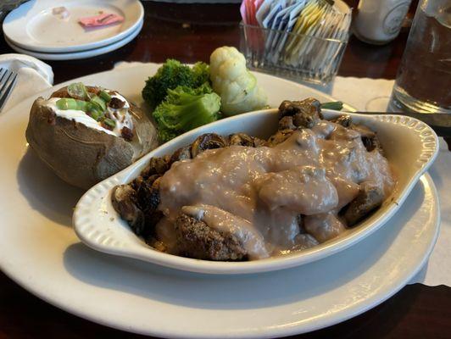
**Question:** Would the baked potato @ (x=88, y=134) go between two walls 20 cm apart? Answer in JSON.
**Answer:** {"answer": true}

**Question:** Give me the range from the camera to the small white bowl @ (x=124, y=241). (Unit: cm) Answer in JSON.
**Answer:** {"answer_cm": 35.6}

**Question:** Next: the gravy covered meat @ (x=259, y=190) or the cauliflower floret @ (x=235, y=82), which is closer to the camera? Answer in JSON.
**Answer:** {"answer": "gravy covered meat"}

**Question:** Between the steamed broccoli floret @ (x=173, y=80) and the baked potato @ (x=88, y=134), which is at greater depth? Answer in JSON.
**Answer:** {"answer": "steamed broccoli floret"}

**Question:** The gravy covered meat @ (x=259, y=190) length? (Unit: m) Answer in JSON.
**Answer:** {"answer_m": 0.160}

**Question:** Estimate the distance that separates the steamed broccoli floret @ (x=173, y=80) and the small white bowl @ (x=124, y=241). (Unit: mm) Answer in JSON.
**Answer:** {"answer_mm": 173}

